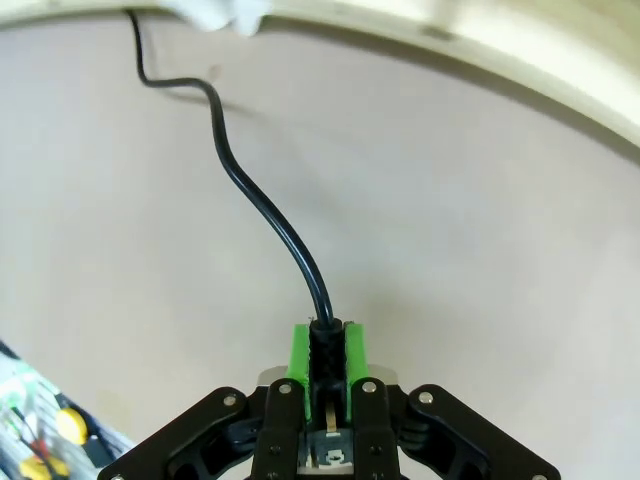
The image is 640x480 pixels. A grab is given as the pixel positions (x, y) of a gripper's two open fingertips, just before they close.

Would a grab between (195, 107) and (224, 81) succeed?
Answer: No

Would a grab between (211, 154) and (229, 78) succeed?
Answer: No

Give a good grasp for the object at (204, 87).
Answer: [[203, 146], [243, 112]]

